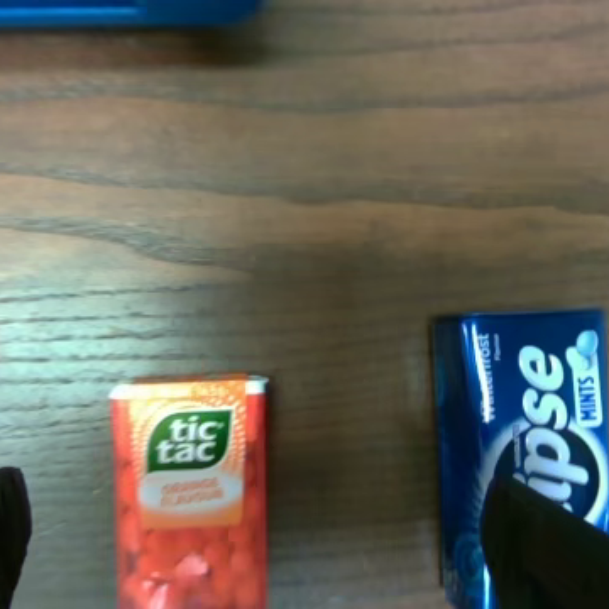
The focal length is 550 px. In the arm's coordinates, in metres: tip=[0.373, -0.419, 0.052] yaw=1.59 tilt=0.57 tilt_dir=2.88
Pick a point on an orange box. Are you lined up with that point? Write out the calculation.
Orange box: at (190, 423)
Where the gripper would land: (228, 466)
Error right in the image ≈ -0.010 m
Error up in the image ≈ 0.010 m
Image right, in the arm's axes = (cos(yaw), sin(yaw)) = (cos(1.59), sin(1.59)) = (-0.019, 1.000)
Image up, in the arm's axes = (-sin(yaw), cos(yaw)) = (-1.000, -0.019)
Move = error right · image right + error up · image up = -0.010 · (-0.019, 1.000) + 0.010 · (-1.000, -0.019) = (-0.010, -0.010) m
New position = tip + move = (0.373, -0.419) + (-0.010, -0.010) = (0.363, -0.429) m
Distance to move = √((-0.010)² + (-0.010)²) = 0.014 m
Lined up (within 0.02 m)? 0.014 < 0.02, so yes
